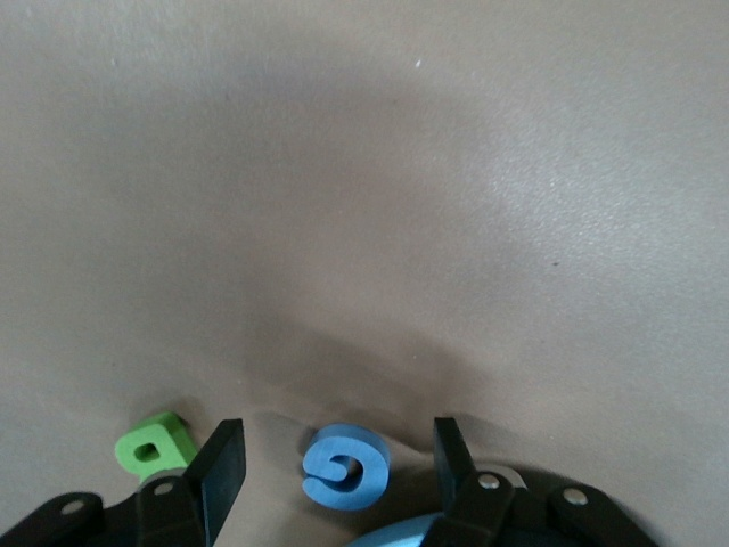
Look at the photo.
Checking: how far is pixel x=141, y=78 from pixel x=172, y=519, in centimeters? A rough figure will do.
about 12 centimeters
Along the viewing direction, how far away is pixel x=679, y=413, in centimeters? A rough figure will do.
about 15 centimeters
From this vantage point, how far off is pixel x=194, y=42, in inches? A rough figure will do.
about 5 inches
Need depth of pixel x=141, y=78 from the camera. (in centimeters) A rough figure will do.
about 14 centimeters
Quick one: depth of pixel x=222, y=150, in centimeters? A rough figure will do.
about 14 centimeters
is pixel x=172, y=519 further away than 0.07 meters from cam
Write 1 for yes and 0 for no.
1
